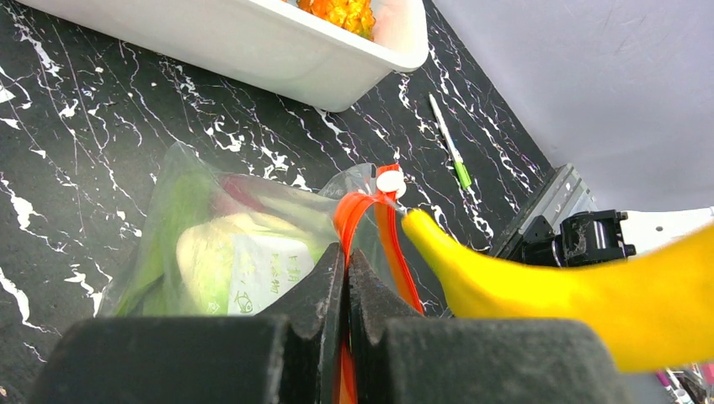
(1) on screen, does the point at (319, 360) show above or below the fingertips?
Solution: below
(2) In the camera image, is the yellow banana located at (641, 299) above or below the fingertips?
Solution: below
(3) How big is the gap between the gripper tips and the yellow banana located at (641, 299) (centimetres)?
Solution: 10.8 centimetres
